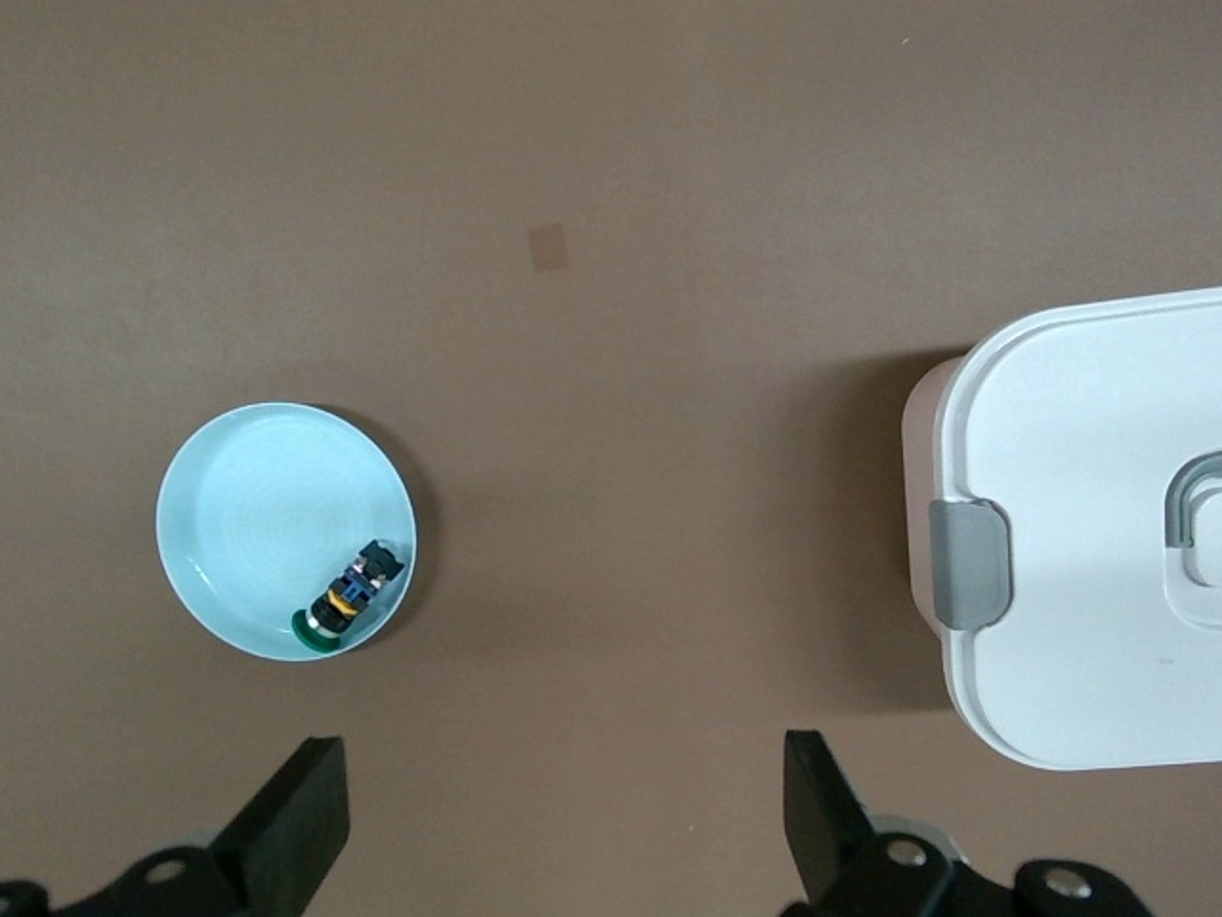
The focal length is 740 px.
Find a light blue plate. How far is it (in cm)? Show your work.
Location: (277, 491)
Edge pixels: (157, 532), (415, 532)
Span in the image = 415 - 157 = 258 px
True span ~ 18.6 cm
Distance from the camera = focal length * true span / span in the image = 740 * 18.6 / 258 = 53.3 cm
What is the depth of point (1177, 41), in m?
0.47
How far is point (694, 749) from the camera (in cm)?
54.9
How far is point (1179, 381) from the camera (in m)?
0.35
